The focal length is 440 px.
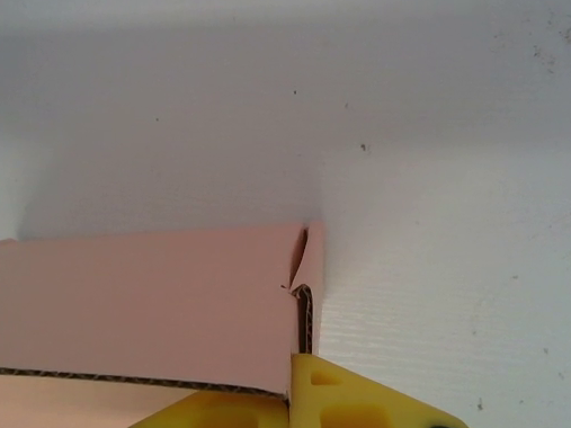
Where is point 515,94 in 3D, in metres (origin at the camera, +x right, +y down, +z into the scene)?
(0.100, -0.052, 0.192)

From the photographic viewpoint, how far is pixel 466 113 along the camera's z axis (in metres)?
0.194

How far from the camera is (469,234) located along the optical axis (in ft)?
0.639

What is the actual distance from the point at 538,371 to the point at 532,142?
99mm

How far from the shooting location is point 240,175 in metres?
0.205

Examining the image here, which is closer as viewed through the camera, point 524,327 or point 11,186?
point 524,327

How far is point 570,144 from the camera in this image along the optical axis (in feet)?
0.623

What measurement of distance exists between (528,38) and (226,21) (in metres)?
0.135

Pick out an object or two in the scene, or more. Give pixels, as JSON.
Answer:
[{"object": "paper box", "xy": [116, 299]}]

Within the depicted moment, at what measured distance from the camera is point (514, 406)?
0.634 feet

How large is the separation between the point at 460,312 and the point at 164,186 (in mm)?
147

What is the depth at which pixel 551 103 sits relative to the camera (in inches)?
7.51

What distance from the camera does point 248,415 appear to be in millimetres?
71

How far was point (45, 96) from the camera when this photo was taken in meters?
0.214

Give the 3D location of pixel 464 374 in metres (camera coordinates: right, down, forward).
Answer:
(0.079, 0.071, 0.195)

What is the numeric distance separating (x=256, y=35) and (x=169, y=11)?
0.044 metres
